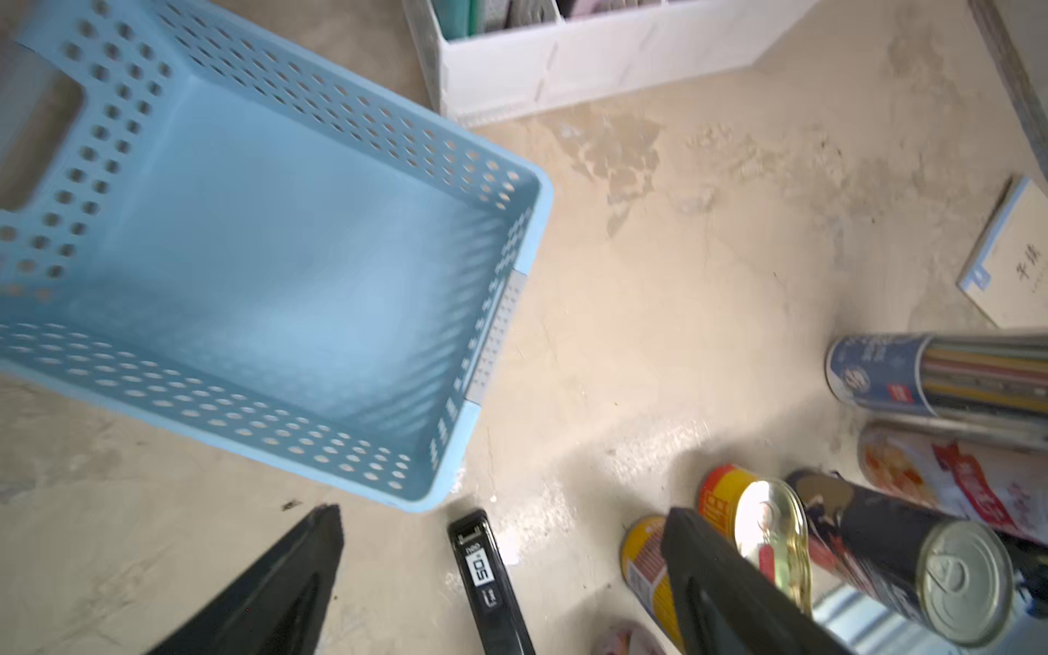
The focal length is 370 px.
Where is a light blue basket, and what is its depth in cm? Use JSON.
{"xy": [271, 244], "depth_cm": 28.1}
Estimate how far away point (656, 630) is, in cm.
30.7
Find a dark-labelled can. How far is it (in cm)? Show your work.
Position in the image: (929, 563)
Edge pixels: (871, 596), (921, 507)
Apparent size = √((921 - 871)² + (596 - 507)²) = 102 px
Actual size ≈ 7.0 cm
Distance from the camera = focal length × actual size / apparent size = 370 × 7.0 / 102 = 25.4 cm
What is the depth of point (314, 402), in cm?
27.6
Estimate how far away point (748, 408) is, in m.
0.341
